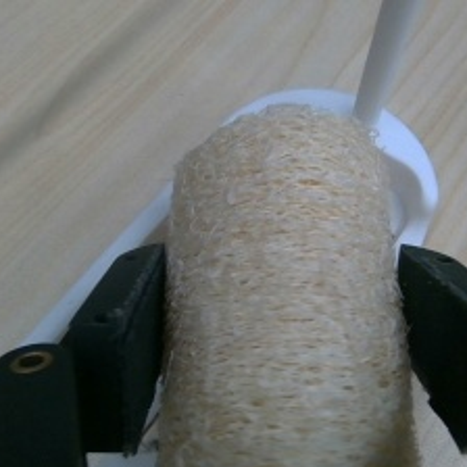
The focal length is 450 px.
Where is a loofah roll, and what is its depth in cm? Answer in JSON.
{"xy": [286, 426], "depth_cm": 6.3}
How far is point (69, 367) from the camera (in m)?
0.07
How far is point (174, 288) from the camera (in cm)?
8.1
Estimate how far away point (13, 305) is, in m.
0.13
